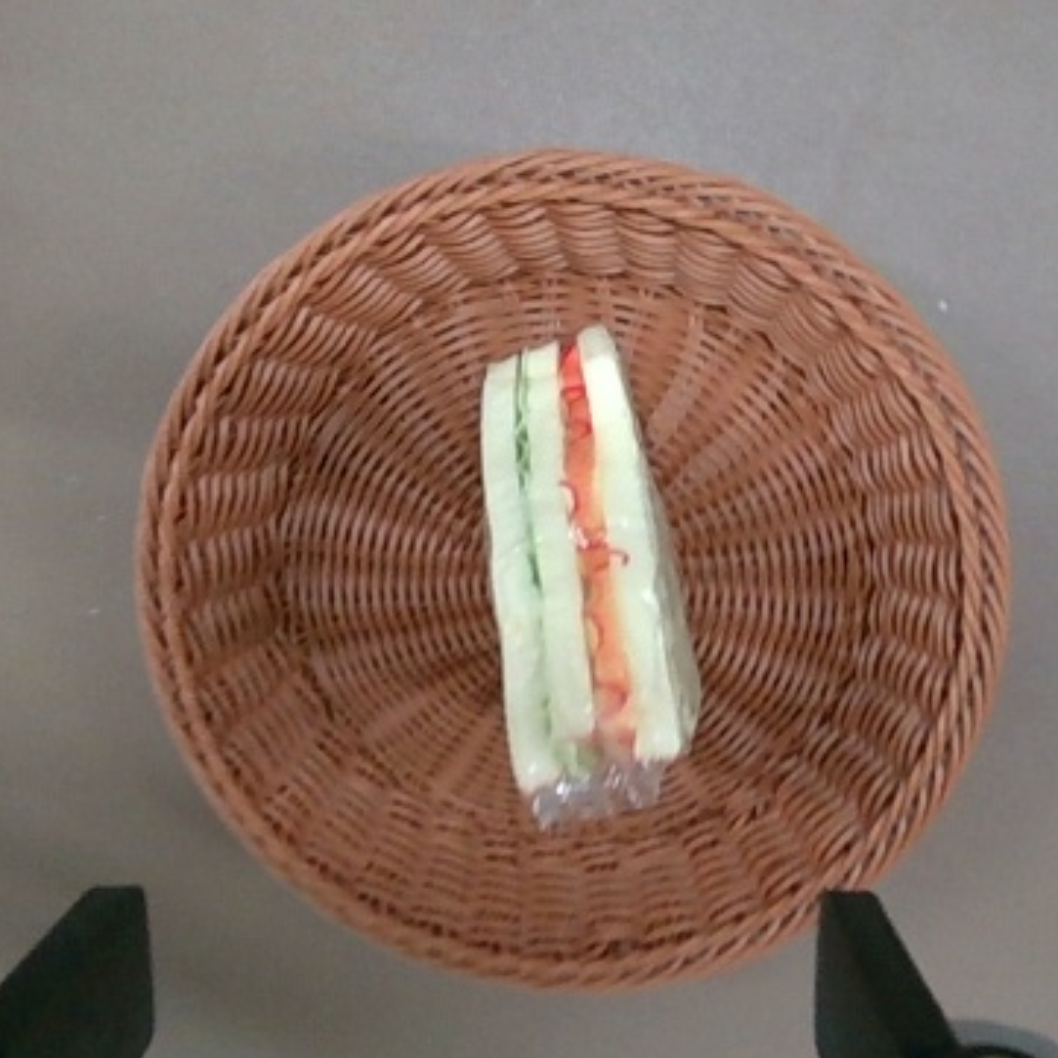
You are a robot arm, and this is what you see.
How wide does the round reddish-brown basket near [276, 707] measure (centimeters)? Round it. 29 centimeters
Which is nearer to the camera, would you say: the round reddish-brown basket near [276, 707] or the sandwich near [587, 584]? the sandwich
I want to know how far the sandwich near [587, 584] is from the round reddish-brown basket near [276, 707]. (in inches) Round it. 6 inches
